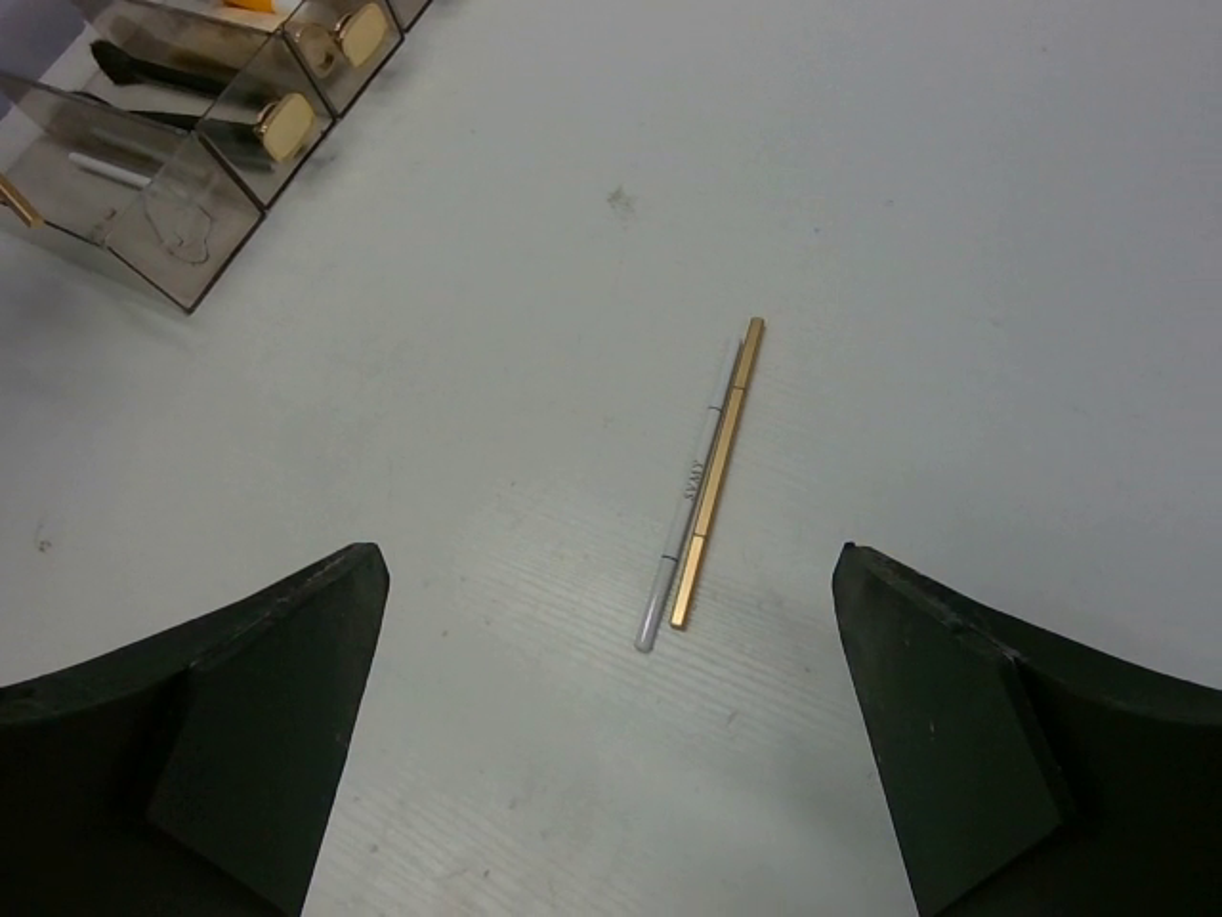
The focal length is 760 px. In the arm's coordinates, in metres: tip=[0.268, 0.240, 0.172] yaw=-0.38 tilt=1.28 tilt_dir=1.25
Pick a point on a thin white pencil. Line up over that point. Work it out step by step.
Thin white pencil: pixel (680, 524)
Spot straight below the gripper: (684, 679)
Error right in the picture ~ 0.001 m
Error up in the picture ~ 0.065 m
Picture right, in the arm's axes = (cos(yaw), sin(yaw)) = (cos(-0.38), sin(-0.38)) = (0.929, -0.371)
Picture up, in the arm's axes = (-sin(yaw), cos(yaw)) = (0.371, 0.929)
Move = error right * picture right + error up * picture up = 0.001 * (0.929, -0.371) + 0.065 * (0.371, 0.929) = (0.025, 0.060) m
New position = tip + move = (0.268, 0.240) + (0.025, 0.060) = (0.293, 0.300) m
Length of the move = sqrt(0.025**2 + 0.060**2) = 0.065 m
Already lined up (within 0.02 m)? 0.065 >= 0.02, so no
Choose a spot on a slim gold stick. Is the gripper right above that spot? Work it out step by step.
Slim gold stick: pixel (732, 411)
Spot straight below the gripper: (684, 679)
Error right in the picture ~ 0.026 m
Error up in the picture ~ 0.117 m
Picture right, in the arm's axes = (cos(yaw), sin(yaw)) = (cos(-0.38), sin(-0.38)) = (0.929, -0.371)
Picture up, in the arm's axes = (-sin(yaw), cos(yaw)) = (0.371, 0.929)
Move = error right * picture right + error up * picture up = 0.026 * (0.929, -0.371) + 0.117 * (0.371, 0.929) = (0.068, 0.099) m
New position = tip + move = (0.268, 0.240) + (0.068, 0.099) = (0.336, 0.339) m
Length of the move = sqrt(0.068**2 + 0.099**2) = 0.120 m
Lined up (within 0.02 m)? 0.120 >= 0.02, so no
